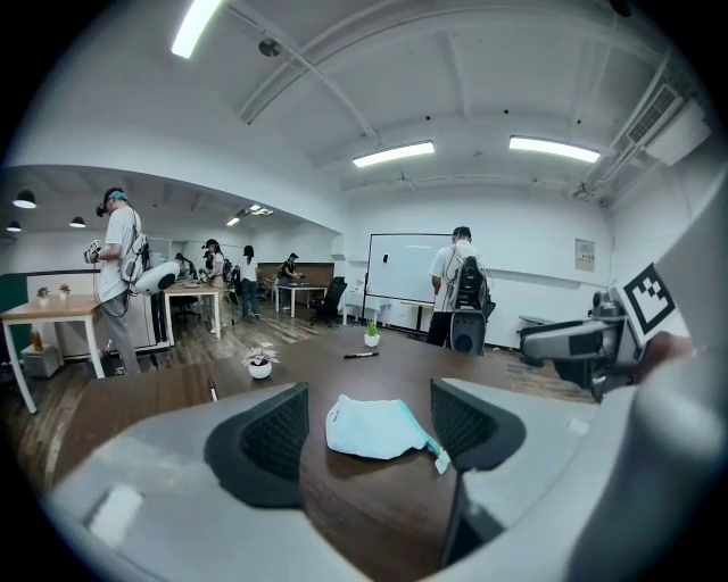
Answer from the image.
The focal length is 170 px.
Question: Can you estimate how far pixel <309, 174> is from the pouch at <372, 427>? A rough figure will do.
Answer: Around 3.8m, point to point.

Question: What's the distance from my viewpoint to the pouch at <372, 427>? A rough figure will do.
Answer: Depth: 0.3m.

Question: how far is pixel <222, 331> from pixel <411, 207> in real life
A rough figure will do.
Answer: My estimate is 4.1m.

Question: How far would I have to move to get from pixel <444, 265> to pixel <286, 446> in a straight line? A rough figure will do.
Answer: 1.4m or so.

